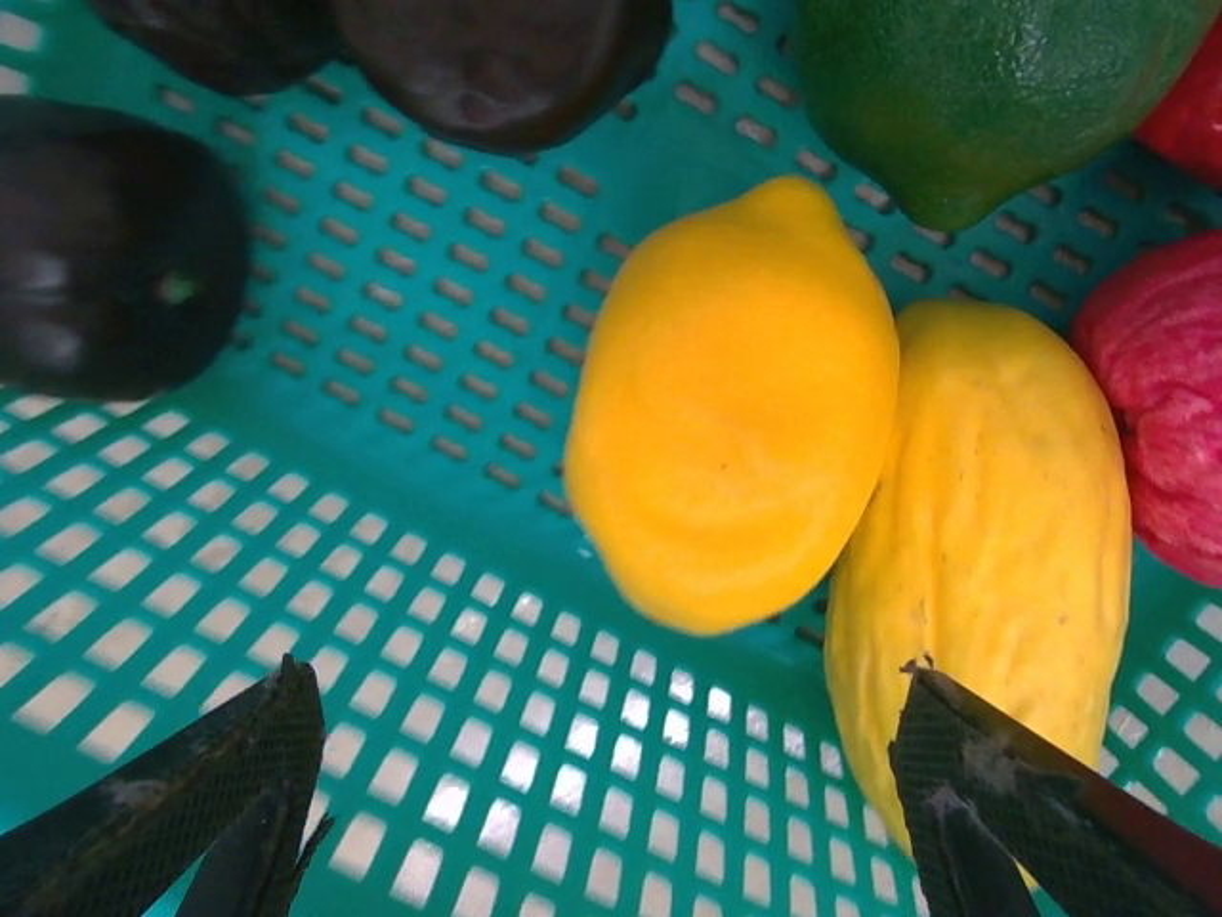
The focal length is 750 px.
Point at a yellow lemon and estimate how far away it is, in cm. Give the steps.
Position in the image: (736, 404)
Edge pixels: (640, 245), (826, 571)
Size in the image = √((826 − 640)² + (571 − 245)²) = 375 px
Actual size ≈ 6.7 cm
Depth = focal length × actual size ÷ size in the image = 750 × 6.7 ÷ 375 = 13.4 cm
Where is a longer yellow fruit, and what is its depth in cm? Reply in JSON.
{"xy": [993, 556], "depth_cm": 13.4}
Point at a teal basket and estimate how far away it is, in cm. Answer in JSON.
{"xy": [440, 612], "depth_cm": 16.8}
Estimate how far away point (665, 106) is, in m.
0.164
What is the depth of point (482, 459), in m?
0.191
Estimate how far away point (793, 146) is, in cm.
16.5
